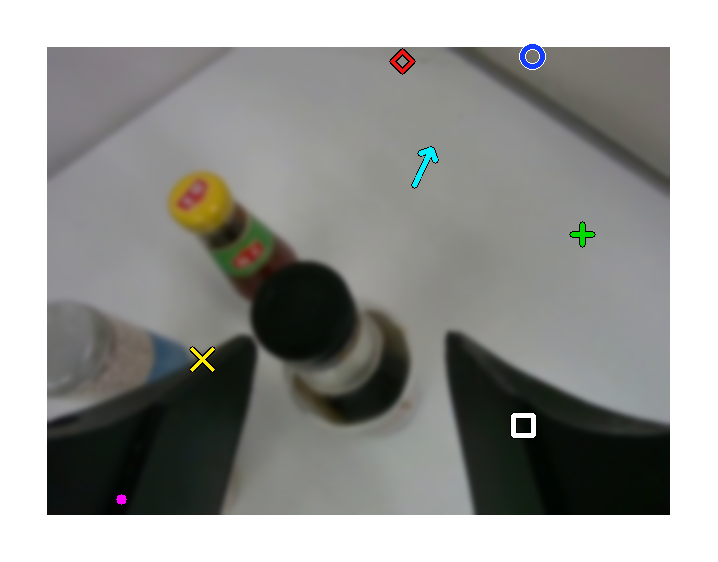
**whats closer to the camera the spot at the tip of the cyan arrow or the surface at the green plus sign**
The surface at the green plus sign.

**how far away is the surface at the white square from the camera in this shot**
7.8 cm.

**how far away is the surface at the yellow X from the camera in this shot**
11.9 cm.

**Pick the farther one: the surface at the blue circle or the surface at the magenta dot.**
The surface at the blue circle.

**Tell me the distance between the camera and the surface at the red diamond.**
48.9 cm.

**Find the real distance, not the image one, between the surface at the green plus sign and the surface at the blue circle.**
20.5 cm.

